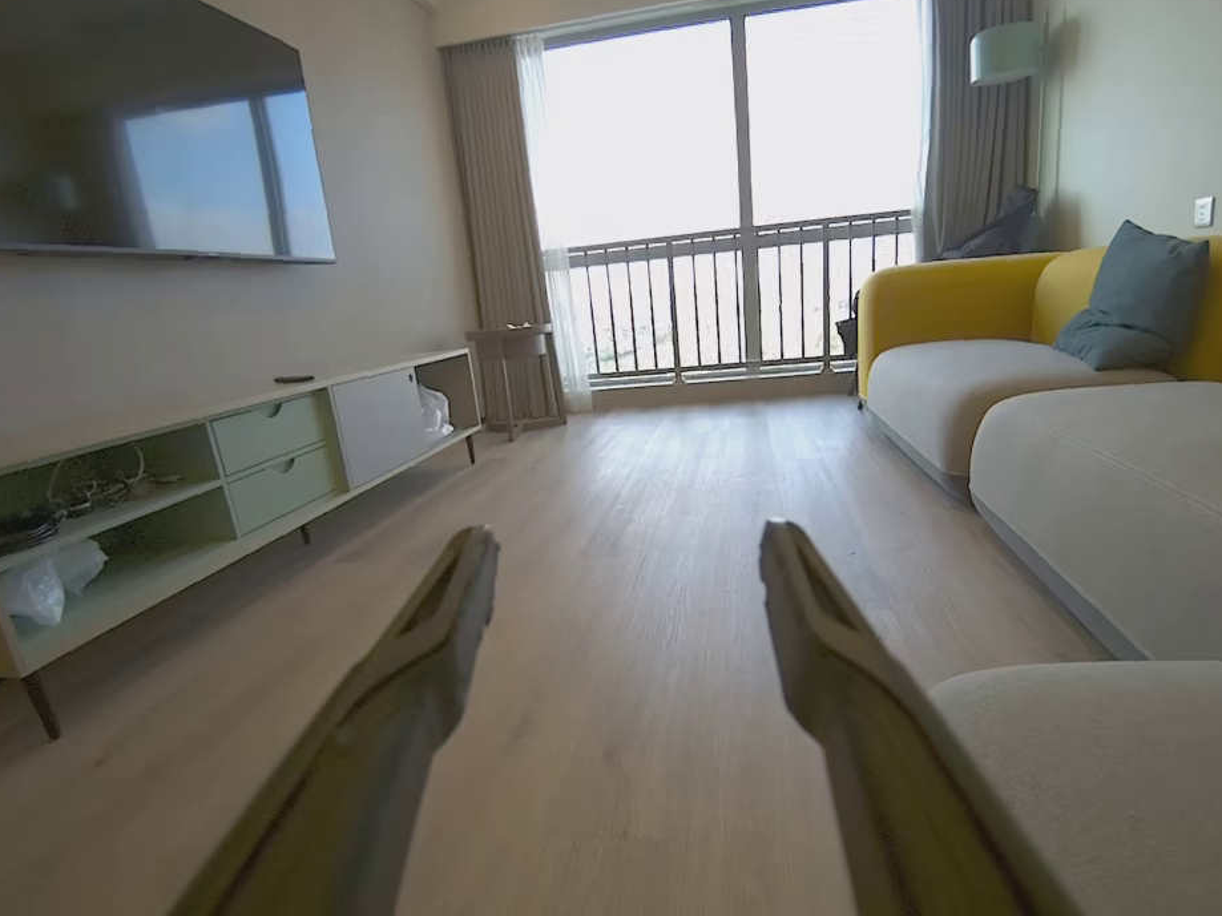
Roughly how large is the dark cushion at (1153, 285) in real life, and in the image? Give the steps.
Real size: about 33.3 cm
Opposite edges: (1106, 368), (1180, 239)
Size in the image = sqrt((1180 - 1106)^2 + (368 - 239)^2) = 149 px
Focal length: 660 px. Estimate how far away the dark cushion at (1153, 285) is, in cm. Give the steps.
Depth = focal length * real size / size in the image = 660 * 33.3 / 149 = 147.5 cm
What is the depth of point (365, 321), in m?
2.575
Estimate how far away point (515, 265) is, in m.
3.462
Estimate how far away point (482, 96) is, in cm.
334.3
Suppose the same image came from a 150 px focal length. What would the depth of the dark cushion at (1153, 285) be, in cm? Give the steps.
Depth = focal length * real size / size in the image = 150 * 33.3 / 149 = 33.5 cm
